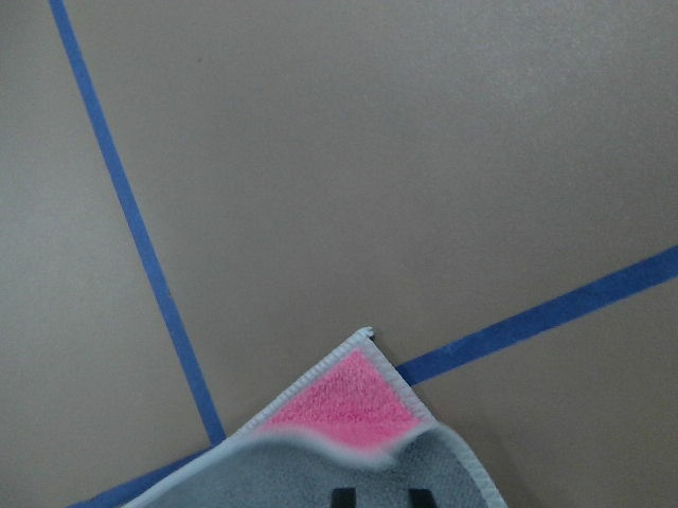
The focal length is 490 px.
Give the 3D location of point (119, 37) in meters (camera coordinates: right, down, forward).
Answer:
(-0.126, -0.123, 0.280)

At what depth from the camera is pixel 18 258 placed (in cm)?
30.4

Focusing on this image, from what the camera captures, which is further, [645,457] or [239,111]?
[239,111]

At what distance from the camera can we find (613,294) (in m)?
0.18

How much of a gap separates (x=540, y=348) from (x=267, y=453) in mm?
132

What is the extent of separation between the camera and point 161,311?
0.26 m

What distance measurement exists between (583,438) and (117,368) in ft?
0.76

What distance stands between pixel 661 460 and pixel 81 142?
324 mm

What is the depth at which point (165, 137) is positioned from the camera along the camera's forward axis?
0.27 metres

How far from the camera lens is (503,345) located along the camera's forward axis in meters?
0.20

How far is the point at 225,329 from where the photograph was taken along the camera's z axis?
246mm

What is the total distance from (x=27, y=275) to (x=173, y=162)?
12.7 centimetres

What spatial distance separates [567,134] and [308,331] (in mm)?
138

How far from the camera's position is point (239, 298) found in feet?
0.80

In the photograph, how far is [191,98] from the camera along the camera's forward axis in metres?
0.26

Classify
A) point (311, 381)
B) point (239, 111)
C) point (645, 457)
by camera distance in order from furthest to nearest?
point (239, 111), point (311, 381), point (645, 457)

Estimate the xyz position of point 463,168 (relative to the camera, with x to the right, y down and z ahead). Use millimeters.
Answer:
(52, -35, 206)

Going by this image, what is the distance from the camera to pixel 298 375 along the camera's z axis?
230 mm

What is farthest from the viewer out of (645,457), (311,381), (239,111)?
(239,111)

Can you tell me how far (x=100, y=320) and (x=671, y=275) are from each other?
0.28 meters

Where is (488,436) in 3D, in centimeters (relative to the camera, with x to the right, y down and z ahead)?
(6.1, 7.5, 19.8)

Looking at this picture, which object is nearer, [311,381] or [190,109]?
[311,381]
